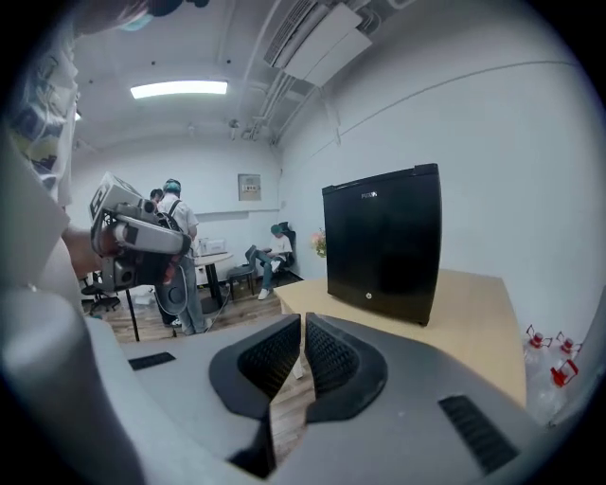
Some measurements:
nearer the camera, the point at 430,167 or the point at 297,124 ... point at 430,167
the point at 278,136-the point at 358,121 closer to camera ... point at 358,121
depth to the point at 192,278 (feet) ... 4
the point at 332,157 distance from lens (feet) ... 5
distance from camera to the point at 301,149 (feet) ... 7
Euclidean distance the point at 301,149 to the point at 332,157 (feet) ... 3
